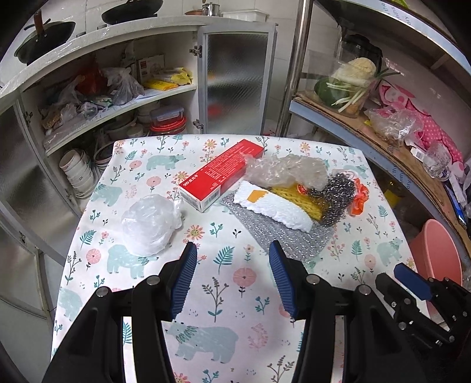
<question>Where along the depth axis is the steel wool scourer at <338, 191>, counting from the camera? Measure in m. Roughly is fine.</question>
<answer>0.19m</answer>
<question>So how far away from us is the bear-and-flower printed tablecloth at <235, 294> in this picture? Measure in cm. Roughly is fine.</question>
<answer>16cm</answer>
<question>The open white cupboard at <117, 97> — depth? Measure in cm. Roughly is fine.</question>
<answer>59cm</answer>
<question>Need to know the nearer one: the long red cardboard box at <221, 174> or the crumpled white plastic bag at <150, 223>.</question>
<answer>the crumpled white plastic bag</answer>
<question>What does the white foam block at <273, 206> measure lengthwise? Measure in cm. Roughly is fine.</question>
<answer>10cm</answer>
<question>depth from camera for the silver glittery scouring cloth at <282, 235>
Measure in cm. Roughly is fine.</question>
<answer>19cm</answer>
